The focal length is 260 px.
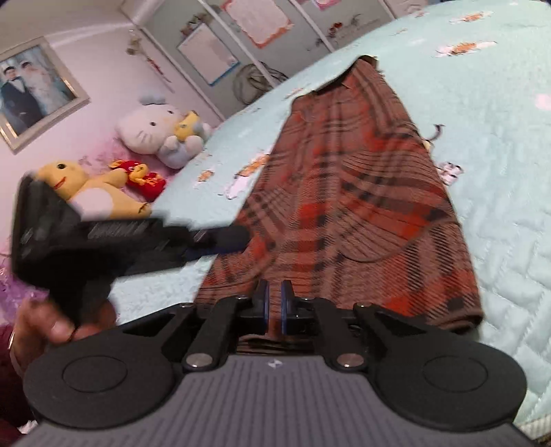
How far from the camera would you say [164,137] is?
1.38 metres

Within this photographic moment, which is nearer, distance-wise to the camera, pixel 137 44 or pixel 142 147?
pixel 142 147

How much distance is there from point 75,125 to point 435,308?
196.1 cm

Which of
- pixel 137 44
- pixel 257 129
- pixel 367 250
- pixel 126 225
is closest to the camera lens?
pixel 126 225

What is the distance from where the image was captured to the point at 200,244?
0.16 metres

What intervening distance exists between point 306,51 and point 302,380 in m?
2.54

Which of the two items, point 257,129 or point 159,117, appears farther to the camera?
point 159,117

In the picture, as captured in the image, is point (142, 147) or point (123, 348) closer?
point (123, 348)

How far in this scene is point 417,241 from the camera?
0.15 m

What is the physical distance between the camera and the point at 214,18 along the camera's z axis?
1.83 metres

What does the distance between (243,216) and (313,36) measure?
2.29 m

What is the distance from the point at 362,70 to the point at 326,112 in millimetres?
193

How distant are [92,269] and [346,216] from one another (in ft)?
0.66

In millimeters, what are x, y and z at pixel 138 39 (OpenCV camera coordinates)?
(-1323, -1771, 1696)

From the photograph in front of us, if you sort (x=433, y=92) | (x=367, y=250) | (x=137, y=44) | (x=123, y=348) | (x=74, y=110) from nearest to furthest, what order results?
(x=123, y=348), (x=367, y=250), (x=433, y=92), (x=74, y=110), (x=137, y=44)

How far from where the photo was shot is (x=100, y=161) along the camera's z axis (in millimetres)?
1236

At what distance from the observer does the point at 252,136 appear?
2.471 ft

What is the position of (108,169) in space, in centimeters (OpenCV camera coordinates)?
(-99.7, -33.1, 125.7)

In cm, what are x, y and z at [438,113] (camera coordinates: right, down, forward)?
(18.6, -12.9, 23.4)

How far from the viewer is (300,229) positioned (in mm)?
244

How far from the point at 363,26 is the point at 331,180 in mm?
2307

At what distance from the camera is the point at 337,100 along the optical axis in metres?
0.49

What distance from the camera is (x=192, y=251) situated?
0.16m
